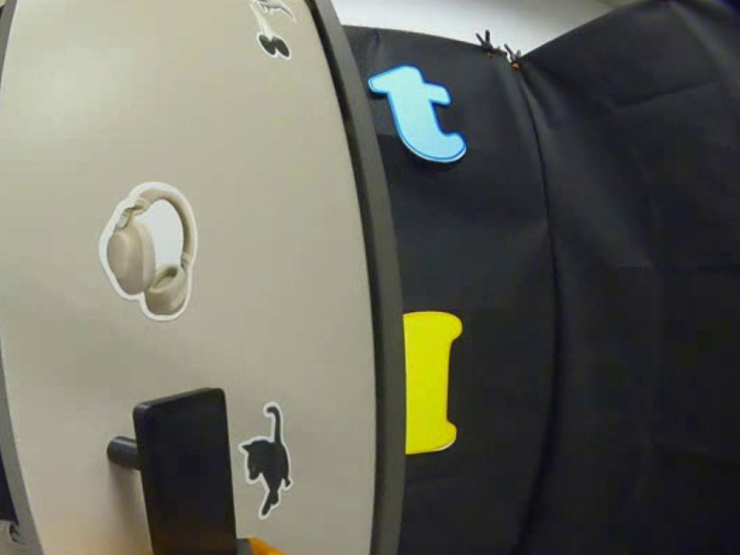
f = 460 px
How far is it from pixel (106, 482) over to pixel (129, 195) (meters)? around 0.093m
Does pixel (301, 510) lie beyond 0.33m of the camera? no
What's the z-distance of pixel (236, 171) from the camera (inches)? around 5.5in
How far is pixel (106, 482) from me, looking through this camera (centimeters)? around 9.3cm
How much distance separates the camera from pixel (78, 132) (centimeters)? around 10.3cm
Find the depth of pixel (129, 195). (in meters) around 0.114m
